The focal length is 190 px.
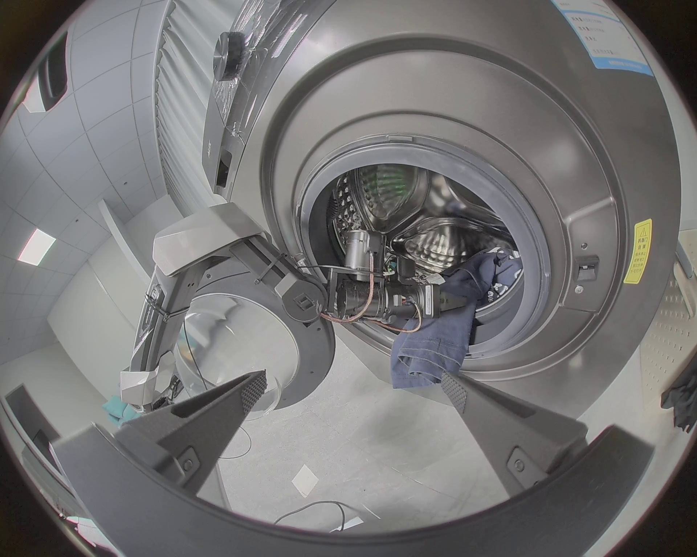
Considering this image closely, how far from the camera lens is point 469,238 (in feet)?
1.374

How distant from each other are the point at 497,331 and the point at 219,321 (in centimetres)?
47.0

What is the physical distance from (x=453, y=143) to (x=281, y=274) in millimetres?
199

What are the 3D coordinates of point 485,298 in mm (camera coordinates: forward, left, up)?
(275, -231, -34)

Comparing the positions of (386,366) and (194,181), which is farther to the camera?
(194,181)

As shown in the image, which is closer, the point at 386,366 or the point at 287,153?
the point at 287,153

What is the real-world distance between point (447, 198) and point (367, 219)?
0.263m

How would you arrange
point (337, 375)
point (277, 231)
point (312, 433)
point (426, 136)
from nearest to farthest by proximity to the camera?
1. point (426, 136)
2. point (277, 231)
3. point (312, 433)
4. point (337, 375)

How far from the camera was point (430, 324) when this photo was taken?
26.5cm

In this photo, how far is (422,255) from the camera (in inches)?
21.08

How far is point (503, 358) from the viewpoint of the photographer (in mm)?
199

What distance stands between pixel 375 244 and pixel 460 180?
5.57 inches

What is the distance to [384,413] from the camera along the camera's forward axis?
52.2 cm

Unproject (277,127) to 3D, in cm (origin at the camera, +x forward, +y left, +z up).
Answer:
(15.9, 7.5, 16.0)

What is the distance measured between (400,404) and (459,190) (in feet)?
2.030

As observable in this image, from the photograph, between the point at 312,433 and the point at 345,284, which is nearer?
the point at 345,284

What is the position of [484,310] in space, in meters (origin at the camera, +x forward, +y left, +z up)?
(0.257, -0.214, -0.051)

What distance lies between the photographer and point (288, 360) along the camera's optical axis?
0.394 metres

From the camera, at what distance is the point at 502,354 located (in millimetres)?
195

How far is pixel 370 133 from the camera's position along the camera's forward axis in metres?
0.128

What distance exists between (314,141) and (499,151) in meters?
0.159

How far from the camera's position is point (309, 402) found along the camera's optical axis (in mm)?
716

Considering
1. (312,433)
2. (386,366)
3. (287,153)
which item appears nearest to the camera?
(287,153)
